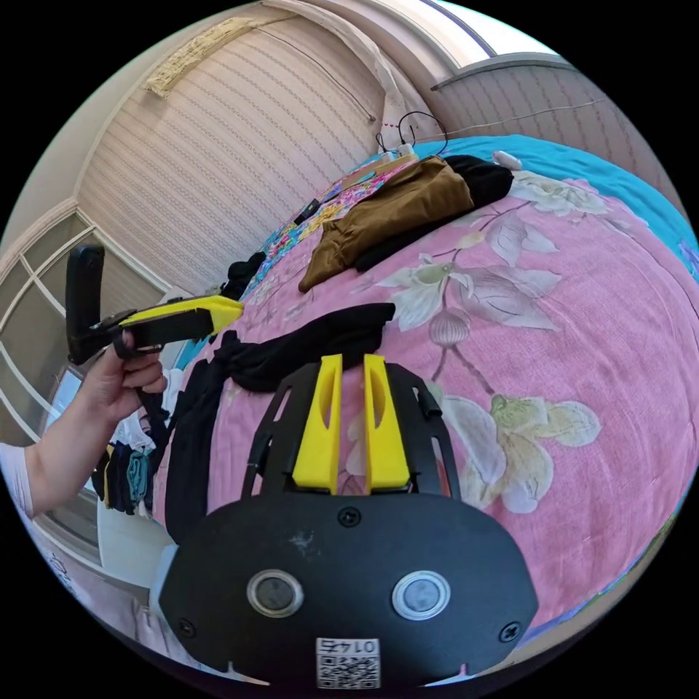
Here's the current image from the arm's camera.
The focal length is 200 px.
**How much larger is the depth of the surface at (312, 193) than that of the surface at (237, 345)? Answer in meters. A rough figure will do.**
Just about 0.88 m.

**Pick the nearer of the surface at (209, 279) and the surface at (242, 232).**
It looks like the surface at (242, 232) is nearer.

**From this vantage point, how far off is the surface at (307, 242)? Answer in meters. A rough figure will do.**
About 0.53 m from the camera.

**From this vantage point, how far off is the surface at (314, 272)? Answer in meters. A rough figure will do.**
Looks like 0.34 m.

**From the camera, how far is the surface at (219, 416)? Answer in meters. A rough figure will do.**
The depth is 0.31 m.

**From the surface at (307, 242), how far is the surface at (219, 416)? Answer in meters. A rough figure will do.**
Estimated: 0.50 m.

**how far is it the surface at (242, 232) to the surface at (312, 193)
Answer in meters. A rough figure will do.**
Somewhere around 0.66 m.

